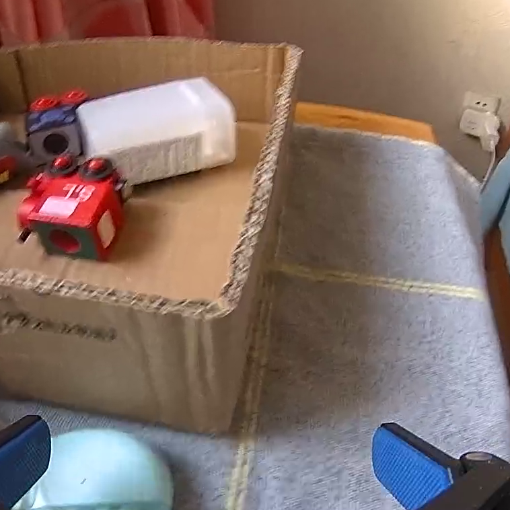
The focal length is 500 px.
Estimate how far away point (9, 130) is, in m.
0.28
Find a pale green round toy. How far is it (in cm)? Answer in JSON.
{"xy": [103, 492], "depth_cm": 16.3}
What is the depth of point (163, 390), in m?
0.17
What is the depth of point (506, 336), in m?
0.81
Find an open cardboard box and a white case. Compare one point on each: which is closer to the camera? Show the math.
Open cardboard box: pixel (110, 344), depth ≈ 15.8 cm
White case: pixel (163, 132), depth ≈ 26.6 cm
Comparison: 15.8 < 26.6
Answer: open cardboard box
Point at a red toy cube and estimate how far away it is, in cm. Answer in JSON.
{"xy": [73, 220], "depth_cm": 22.3}
